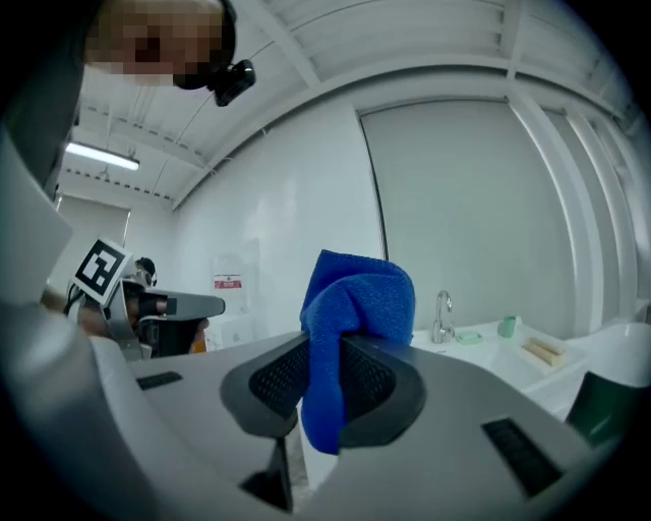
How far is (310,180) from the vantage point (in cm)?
106.5

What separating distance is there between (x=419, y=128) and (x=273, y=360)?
1.55m

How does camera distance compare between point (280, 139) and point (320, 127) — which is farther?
point (280, 139)

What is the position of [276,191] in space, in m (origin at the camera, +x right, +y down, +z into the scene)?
(-0.432, -0.556, 1.204)

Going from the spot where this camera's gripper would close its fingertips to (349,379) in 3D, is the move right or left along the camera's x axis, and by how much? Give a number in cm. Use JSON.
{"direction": "right", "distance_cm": 2.1}

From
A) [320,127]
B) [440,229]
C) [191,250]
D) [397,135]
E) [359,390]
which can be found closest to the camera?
[359,390]

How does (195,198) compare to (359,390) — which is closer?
(359,390)

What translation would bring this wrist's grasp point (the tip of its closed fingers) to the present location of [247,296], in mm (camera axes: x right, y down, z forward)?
(-678, 283, 1107)

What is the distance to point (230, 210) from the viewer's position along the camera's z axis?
1.49 meters

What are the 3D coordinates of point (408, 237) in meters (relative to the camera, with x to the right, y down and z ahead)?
(0.503, -0.124, 0.885)

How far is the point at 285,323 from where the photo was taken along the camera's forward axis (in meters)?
1.03

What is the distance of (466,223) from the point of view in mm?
739

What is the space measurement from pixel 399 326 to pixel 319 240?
2.981 feet

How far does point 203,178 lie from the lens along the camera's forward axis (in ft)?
6.40

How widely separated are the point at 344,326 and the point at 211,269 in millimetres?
1280

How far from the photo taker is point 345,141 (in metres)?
0.98

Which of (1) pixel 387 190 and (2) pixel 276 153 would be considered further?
(2) pixel 276 153

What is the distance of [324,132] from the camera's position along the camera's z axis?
1.06 meters

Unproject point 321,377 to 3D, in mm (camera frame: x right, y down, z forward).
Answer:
(-4, 85, 93)

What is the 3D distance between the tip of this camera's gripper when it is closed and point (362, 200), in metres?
0.90

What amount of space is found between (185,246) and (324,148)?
8.599 feet

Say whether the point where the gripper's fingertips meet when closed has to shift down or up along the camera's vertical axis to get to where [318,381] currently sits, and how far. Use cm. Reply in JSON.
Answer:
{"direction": "down", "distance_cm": 3.7}

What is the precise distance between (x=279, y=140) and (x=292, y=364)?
1779 mm

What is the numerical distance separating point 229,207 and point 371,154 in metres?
1.54

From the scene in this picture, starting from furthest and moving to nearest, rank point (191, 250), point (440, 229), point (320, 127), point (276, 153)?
point (191, 250) → point (276, 153) → point (320, 127) → point (440, 229)

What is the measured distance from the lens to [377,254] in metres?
0.82

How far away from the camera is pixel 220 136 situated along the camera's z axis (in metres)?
1.37
